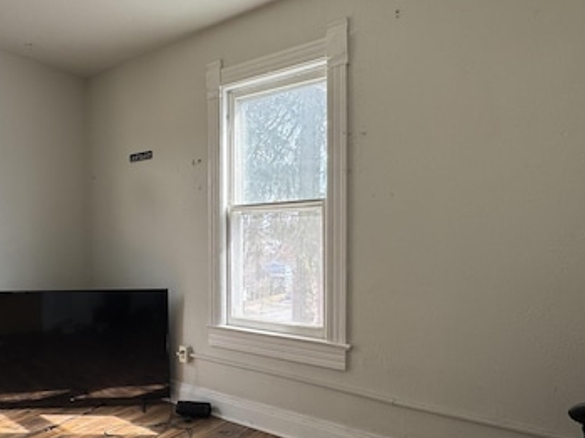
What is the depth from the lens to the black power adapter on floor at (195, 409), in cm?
302.1
